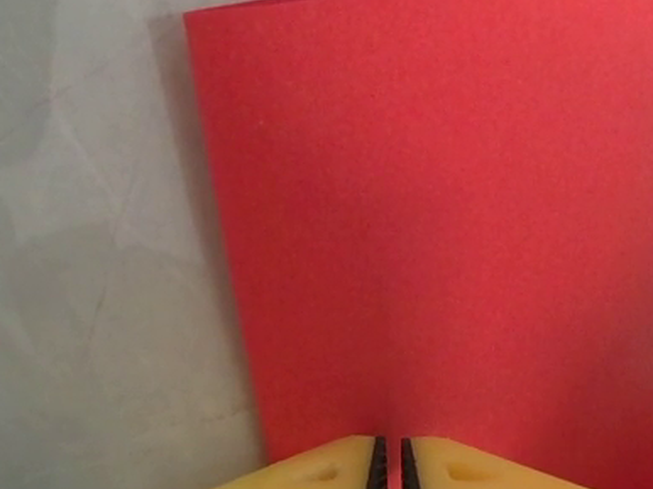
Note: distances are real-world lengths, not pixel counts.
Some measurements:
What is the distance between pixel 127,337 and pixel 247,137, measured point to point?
0.025 metres

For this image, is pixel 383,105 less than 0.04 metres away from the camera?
No

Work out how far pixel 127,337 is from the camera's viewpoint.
0.073 metres

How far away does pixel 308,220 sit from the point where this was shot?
0.080 metres

